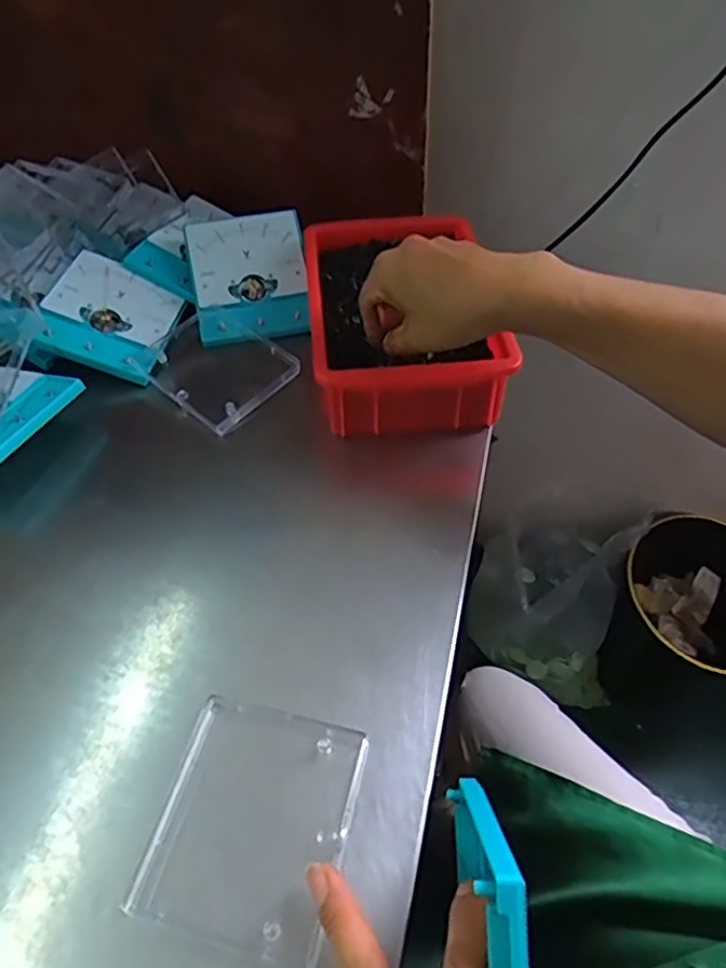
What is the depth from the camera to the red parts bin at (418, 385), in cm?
50.1
